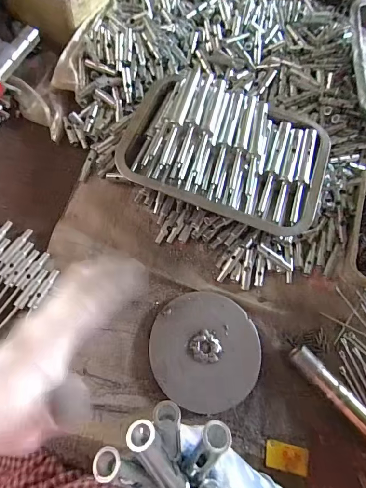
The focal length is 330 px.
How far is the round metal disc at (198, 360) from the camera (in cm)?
37.5
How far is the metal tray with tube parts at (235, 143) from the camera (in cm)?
43.6
